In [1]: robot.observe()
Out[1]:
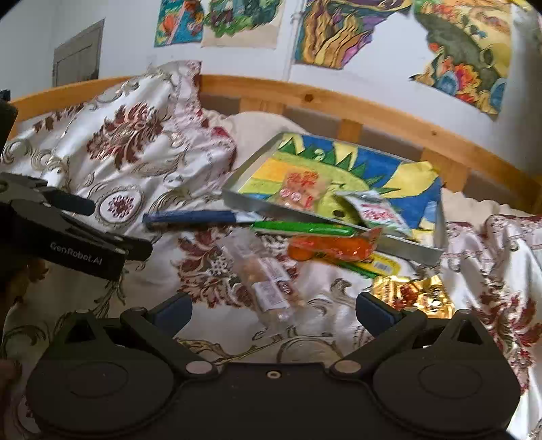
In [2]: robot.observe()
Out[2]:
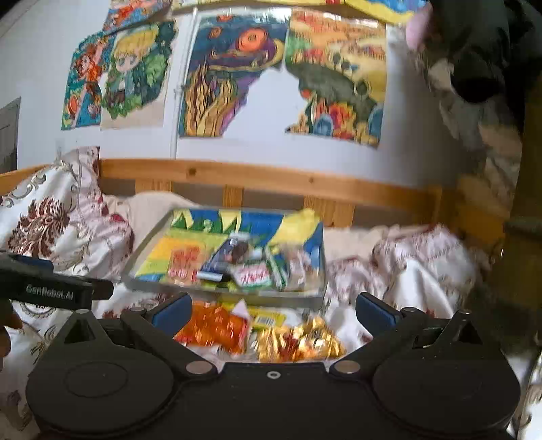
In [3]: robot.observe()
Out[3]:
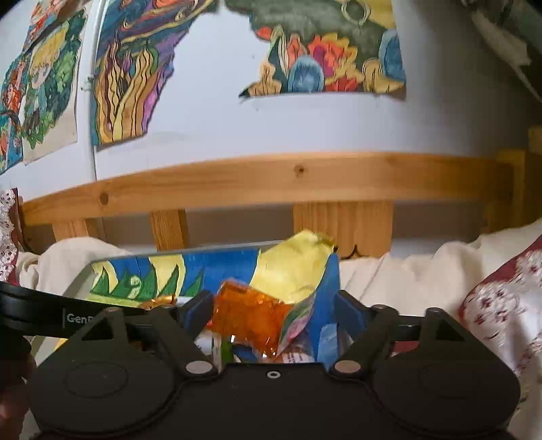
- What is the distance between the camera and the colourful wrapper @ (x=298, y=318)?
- About 16.2 centimeters
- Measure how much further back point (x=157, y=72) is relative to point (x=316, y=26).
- About 4.3 centimeters
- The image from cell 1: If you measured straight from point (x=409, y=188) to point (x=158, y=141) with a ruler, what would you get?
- About 51.7 centimeters
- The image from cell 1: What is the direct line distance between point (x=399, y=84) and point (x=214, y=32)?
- About 54.4 centimeters
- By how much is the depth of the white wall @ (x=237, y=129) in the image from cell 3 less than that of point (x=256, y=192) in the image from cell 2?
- 25.2 centimeters
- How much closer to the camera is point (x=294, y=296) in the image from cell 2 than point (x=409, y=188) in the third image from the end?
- 8.2 centimeters
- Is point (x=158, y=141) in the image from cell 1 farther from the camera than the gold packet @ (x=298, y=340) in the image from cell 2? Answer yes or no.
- Yes
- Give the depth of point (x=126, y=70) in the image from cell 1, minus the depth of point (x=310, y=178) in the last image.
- 49.6 centimeters
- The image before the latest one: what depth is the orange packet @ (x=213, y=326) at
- About 31.8 centimeters
